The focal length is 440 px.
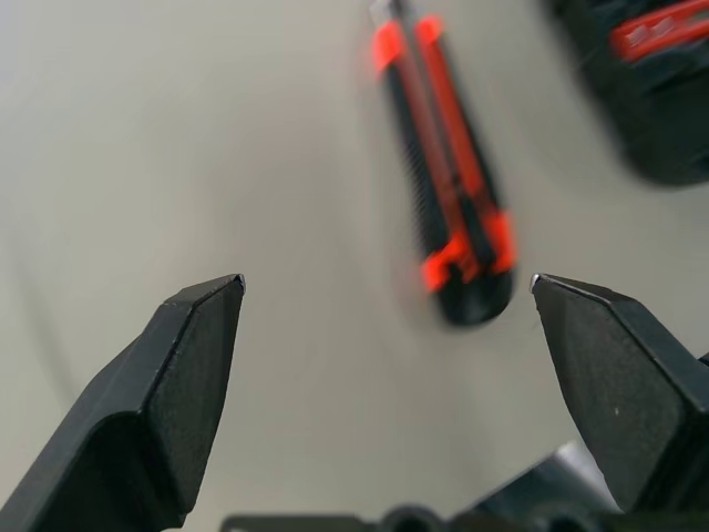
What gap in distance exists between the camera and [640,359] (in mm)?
67

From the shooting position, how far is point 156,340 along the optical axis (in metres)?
0.07

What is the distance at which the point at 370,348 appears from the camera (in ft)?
0.53

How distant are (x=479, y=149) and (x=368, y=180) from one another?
0.04 meters

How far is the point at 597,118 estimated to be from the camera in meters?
0.19

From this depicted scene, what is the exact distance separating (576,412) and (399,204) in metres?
0.10

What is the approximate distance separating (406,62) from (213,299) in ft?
0.43

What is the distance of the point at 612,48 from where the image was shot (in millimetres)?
176

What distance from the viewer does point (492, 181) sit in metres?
0.17

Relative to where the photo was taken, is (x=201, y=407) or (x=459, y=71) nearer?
(x=201, y=407)

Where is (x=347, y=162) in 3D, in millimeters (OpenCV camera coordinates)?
(-4, -41, 168)

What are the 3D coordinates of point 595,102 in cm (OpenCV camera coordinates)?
(10.2, -7.1, 18.6)

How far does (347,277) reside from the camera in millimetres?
163

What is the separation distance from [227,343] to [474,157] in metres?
0.12

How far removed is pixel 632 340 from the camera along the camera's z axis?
0.07 m

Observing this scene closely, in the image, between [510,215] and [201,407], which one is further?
[510,215]

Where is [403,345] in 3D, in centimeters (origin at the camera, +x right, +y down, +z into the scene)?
(1.7, 2.8, 16.4)

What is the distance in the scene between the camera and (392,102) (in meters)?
0.17

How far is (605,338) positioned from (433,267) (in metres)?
0.09

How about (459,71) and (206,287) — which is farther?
(459,71)
